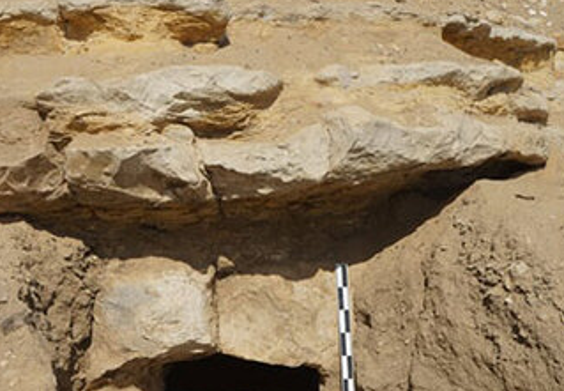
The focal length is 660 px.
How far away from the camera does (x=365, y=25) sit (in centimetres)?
543

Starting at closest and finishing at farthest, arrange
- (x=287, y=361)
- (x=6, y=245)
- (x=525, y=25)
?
1. (x=6, y=245)
2. (x=287, y=361)
3. (x=525, y=25)

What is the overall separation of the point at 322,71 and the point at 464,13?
189 centimetres

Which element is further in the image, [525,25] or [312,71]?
[525,25]

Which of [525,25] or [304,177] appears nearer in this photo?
[304,177]

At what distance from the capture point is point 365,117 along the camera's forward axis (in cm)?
463

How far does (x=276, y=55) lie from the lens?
16.4 ft

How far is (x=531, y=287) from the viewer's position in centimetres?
449

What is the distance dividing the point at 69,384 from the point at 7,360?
0.79 m

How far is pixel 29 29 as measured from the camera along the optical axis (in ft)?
15.1

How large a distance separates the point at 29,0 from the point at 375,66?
8.50ft

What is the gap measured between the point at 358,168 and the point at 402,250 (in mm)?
979

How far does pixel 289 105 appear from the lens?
185 inches

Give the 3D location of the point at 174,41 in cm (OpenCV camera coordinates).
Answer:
(-80, -114, 481)

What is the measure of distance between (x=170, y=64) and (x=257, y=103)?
2.18ft

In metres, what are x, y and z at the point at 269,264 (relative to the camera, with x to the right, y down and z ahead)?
(-0.11, 0.54, 5.28)

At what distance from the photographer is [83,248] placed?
15.3 ft

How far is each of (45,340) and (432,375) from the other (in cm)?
263

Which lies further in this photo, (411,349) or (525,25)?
(525,25)

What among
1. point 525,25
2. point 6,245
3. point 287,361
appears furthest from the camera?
point 525,25

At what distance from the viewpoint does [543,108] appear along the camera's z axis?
18.6ft

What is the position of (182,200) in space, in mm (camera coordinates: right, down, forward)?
(-676, 35, 4442)

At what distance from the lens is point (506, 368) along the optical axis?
14.6 feet
